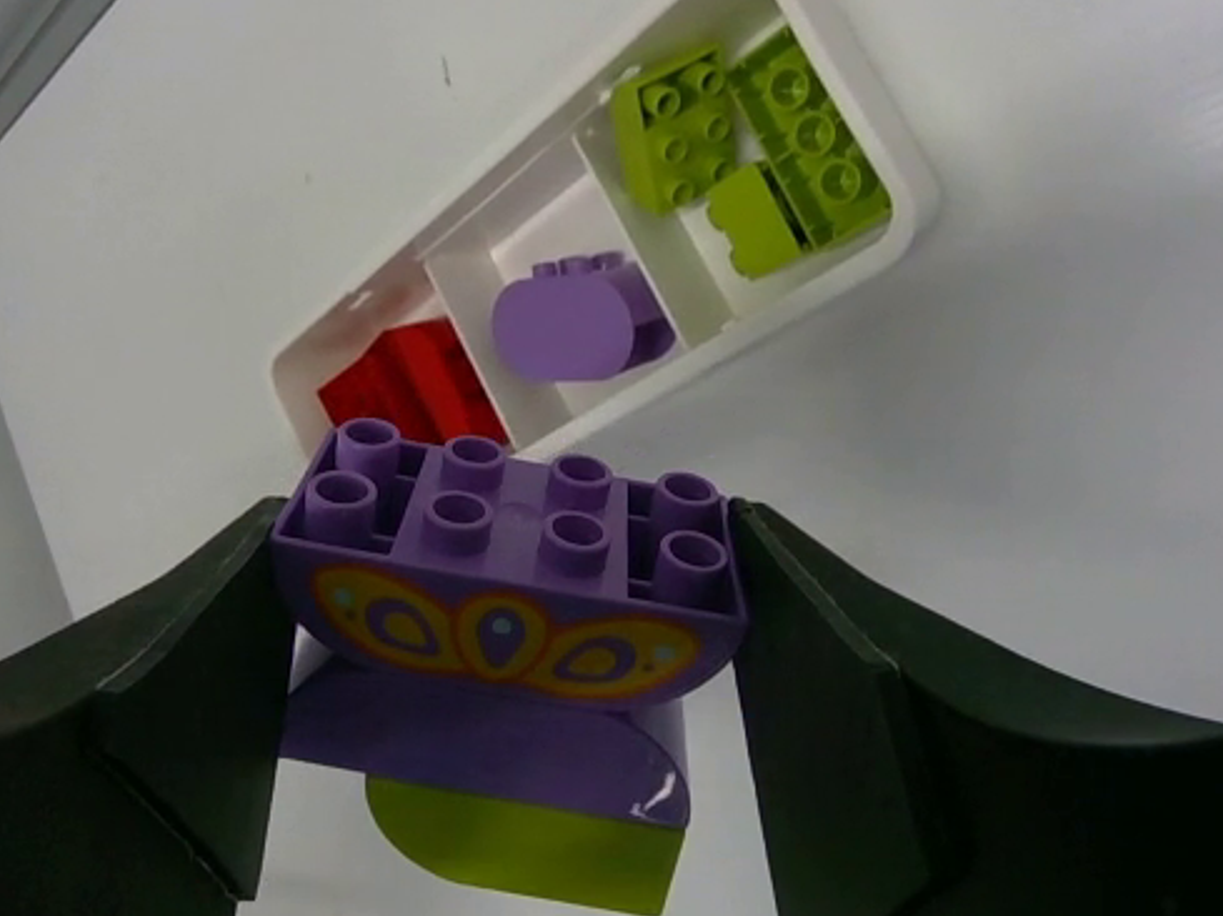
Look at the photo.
For the purple brick @ (556, 581), is its width over 2 cm?
yep

For the purple brick @ (556, 581) and the white tray, which is farther from the camera?
the white tray

longest dimension the purple brick @ (556, 581)
No need to be exact.
about 6 cm

